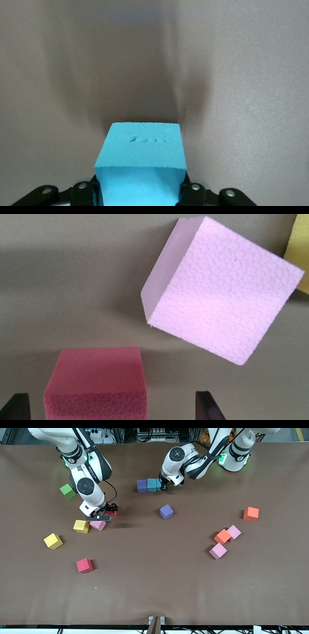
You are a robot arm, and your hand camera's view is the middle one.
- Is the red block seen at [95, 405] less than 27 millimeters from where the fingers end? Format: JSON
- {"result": true}
